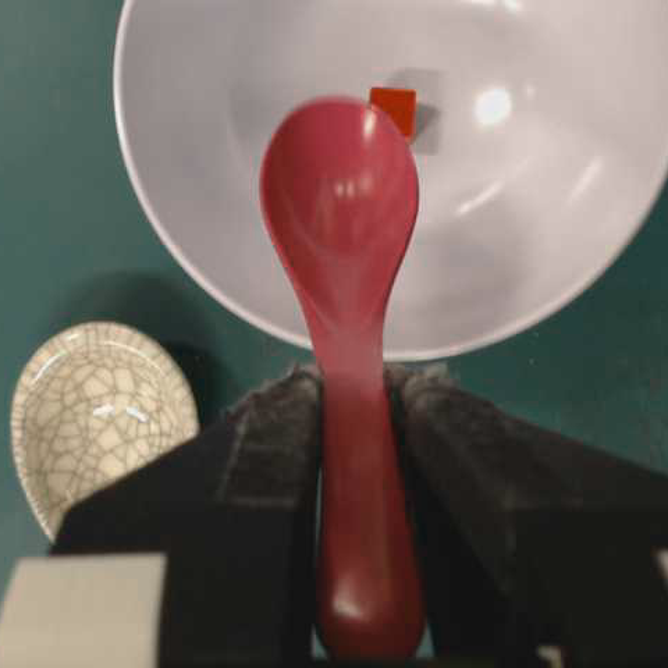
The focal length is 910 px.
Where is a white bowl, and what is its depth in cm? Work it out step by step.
Position in the image: (103, 402)
Endpoints: (16, 463), (167, 354)
Apparent size = sqrt((167 - 16)^2 + (463 - 354)^2) = 186 px
Physical size ≈ 6.2 cm
Distance = focal length * physical size / apparent size = 910 * 6.2 / 186 = 30.3 cm
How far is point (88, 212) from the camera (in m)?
0.32
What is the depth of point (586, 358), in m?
0.30
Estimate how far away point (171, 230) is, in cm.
25.1
